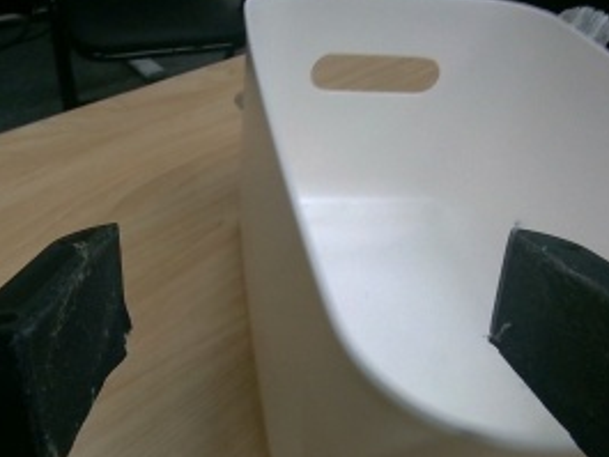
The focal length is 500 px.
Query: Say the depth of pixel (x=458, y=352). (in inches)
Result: Its depth is about 11.4 inches.
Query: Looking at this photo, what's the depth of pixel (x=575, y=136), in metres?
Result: Somewhere near 0.290 metres.
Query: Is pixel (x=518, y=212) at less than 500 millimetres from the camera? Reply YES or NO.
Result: YES
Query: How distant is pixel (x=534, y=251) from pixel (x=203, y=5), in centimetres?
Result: About 111.4 centimetres, straight-line.
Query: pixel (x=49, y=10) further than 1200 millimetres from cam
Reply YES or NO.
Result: NO
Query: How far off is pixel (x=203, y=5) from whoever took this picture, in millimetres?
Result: Pixel (x=203, y=5) sits about 1066 millimetres away.
